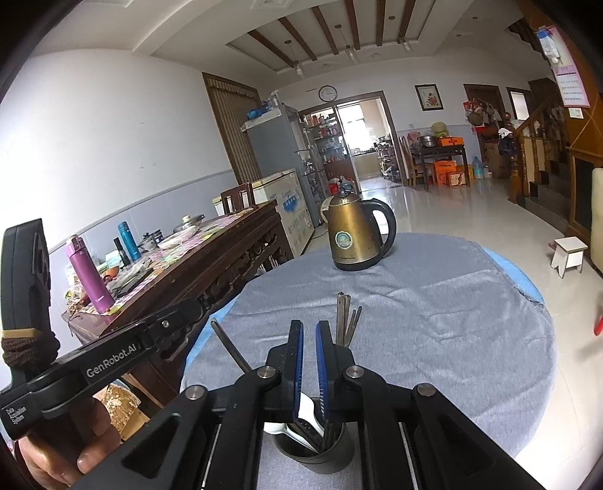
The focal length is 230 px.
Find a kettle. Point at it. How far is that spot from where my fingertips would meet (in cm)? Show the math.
Where the fingertips would meet: pixel (307, 329), depth ~ 12.9 cm
Kettle: pixel (354, 235), depth ~ 62.8 cm
Ahead = object depth - fingertip depth = 62.8 - 12.9 = 49.9 cm
Right of the fingertips ~ 13.6 cm
Down from the fingertips ~ -12.0 cm
Distance = sqrt(ahead**2 + right**2 + down**2) = sqrt(49.9**2 + 13.6**2 + (-12.0)**2) = 53.1 cm
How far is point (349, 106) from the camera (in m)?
3.811
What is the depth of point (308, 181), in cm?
300.9
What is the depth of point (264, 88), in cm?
337.2
